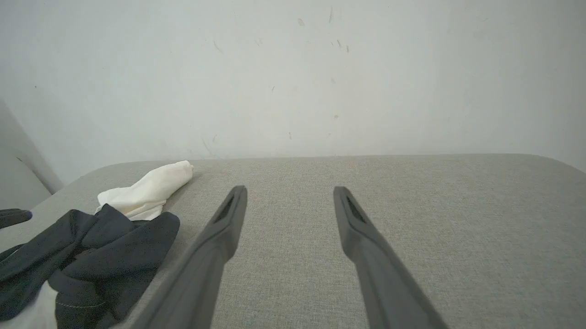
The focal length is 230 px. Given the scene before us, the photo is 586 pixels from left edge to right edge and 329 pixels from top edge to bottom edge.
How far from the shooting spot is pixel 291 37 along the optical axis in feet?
1.61

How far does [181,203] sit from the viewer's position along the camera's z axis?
0.36 m

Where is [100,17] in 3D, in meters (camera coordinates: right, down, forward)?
(-0.466, -0.359, 0.526)

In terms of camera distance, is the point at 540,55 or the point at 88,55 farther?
the point at 88,55

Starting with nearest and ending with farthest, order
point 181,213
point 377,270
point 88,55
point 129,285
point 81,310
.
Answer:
point 377,270 < point 81,310 < point 129,285 < point 181,213 < point 88,55

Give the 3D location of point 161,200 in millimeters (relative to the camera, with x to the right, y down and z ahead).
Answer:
(-202, 58, 351)

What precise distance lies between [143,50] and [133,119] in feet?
0.70

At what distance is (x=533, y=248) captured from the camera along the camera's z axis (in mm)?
233

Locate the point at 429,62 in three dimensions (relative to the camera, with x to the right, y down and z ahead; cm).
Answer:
(29.6, -21.8, 47.5)

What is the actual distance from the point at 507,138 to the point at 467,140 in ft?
0.30

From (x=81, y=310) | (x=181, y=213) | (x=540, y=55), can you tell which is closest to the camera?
(x=81, y=310)

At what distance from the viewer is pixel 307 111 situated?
1.891ft

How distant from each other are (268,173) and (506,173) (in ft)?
1.33

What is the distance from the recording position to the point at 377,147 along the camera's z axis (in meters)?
0.60

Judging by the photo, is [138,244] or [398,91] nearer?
[138,244]

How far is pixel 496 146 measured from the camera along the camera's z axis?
21.60 inches

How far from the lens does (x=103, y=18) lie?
526mm

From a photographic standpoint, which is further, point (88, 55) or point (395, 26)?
point (88, 55)

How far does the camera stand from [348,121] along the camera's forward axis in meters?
0.57

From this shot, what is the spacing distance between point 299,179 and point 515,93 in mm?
524

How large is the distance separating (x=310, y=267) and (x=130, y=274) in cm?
19.1

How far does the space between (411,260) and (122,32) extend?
753mm

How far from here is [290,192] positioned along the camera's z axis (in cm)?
35.9
